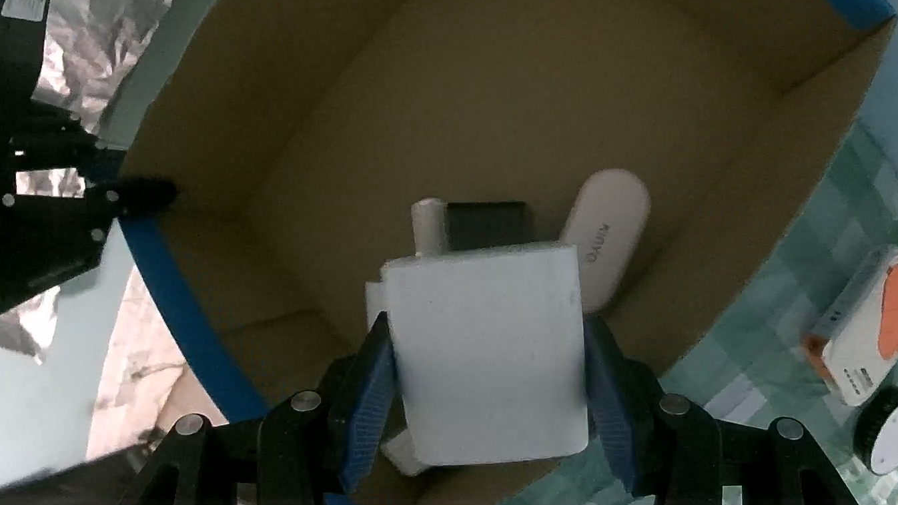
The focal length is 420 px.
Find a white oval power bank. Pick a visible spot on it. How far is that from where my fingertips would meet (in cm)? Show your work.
Where the fingertips would meet: pixel (491, 340), depth ≈ 12.9 cm
White oval power bank: pixel (605, 224), depth ≈ 20.3 cm
Forward = object depth - fingertip depth = 20.3 - 12.9 = 7.4 cm
Right of the fingertips ≈ 5.7 cm
Down from the fingertips ≈ -3.7 cm
Distance = √(forward² + right² + down²) = √(7.4² + 5.7² + (-3.7)²) = 10.0 cm
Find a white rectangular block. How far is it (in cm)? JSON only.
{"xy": [486, 326], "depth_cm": 10.5}
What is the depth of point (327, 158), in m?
0.262
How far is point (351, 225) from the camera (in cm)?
25.8
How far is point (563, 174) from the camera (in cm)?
23.2
